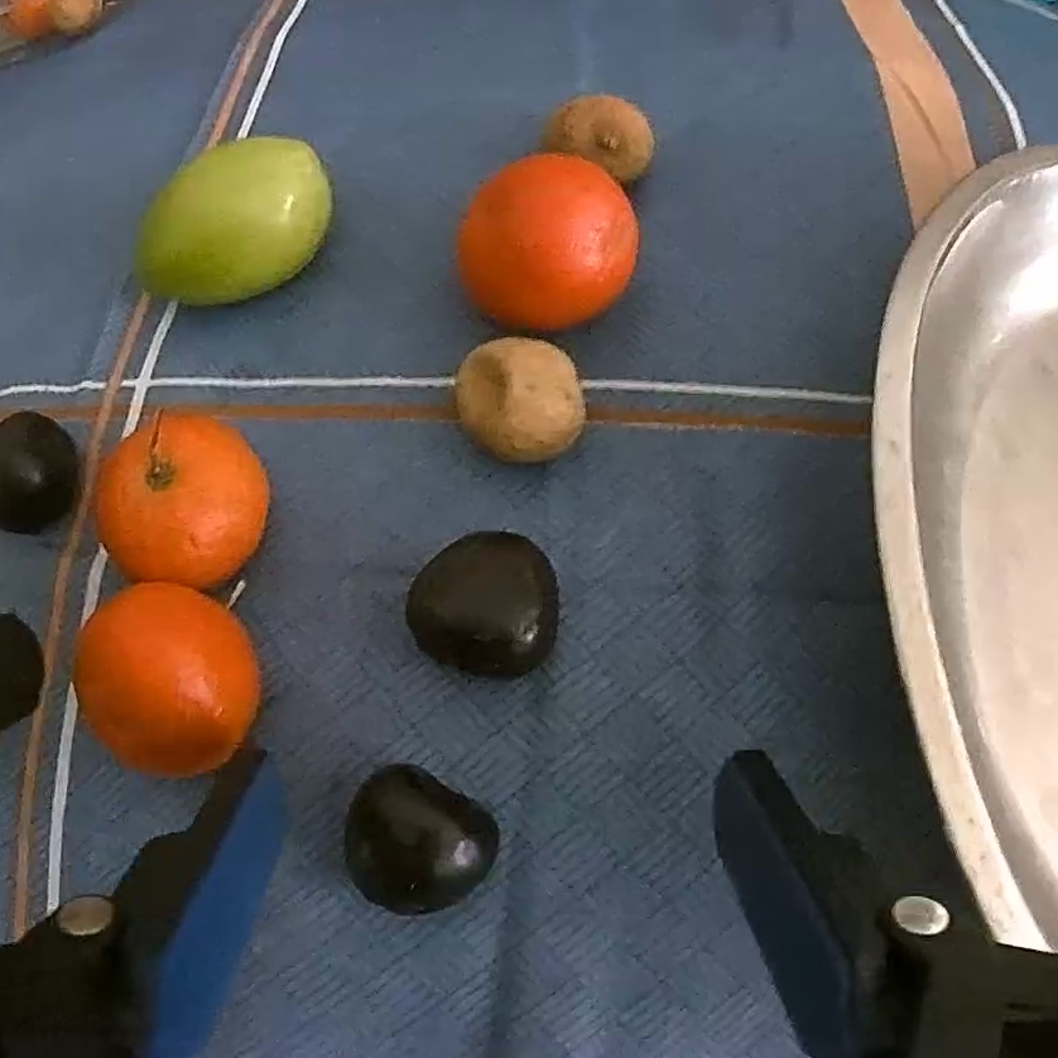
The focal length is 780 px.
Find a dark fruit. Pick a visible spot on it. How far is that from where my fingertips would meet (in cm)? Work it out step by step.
Where the fingertips would meet: at (500, 774), depth ≈ 12.9 cm
Dark fruit: at (417, 842), depth ≈ 11.7 cm
Ahead = object depth - fingertip depth = 11.7 - 12.9 = -1.2 cm
Right of the fingertips ≈ -1.3 cm
Down from the fingertips ≈ 0.8 cm
Straight-line distance = √(ahead² + right² + down²) = √((-1.2)² + (-1.3)² + 0.8²) = 1.9 cm
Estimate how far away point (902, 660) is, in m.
0.10
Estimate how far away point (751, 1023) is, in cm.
11.4
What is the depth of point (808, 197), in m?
0.17
